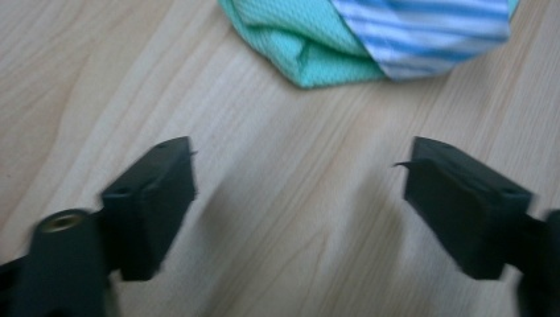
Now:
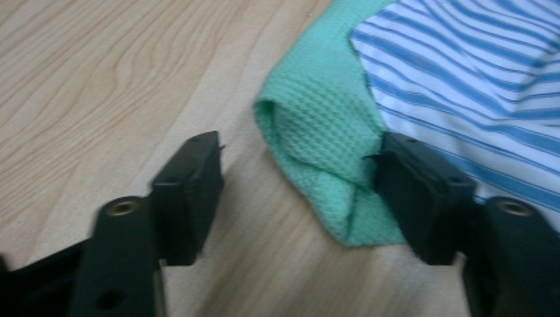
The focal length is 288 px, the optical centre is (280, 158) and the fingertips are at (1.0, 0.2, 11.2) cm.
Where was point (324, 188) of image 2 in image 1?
[281, 41]
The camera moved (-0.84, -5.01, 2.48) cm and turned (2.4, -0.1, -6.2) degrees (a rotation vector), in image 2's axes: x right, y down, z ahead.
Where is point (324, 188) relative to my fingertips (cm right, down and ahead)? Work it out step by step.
In image 1: (281, 41)
Lens distortion: small
Without the rotation = (281, 41) rotated by (-2.4, 0.1, 6.2) degrees = (293, 56)
Shift in y = 56 - 188 = -132 px
Pixels from centre = 56 - 158 = -102 px
Depth = (focal length * move down - pixels from centre * move ahead) / shift = (288 * (-5.01) - (-102) * 2.48) / (-132) = (-1442.88 - (-252.96)) / (-132) = -1189.92 / (-132) = 9.0 cm
Right of the camera = (x - centre x) * depth / focal length = (324 - 280) * 9.0 / 288 = 1.4 cm
Down from the camera = (y - centre y) * depth / focal length = (188 - 158) * 9.0 / 288 = 0.9 cm
From the fingertips = (right, down, depth) - fingertips = (1.4, 0.9, 9.0) - (1.0, 0.2, 11.2) = (0.4, 0.7, -2.2) cm
Would the fingertips close on that exact spot? yes
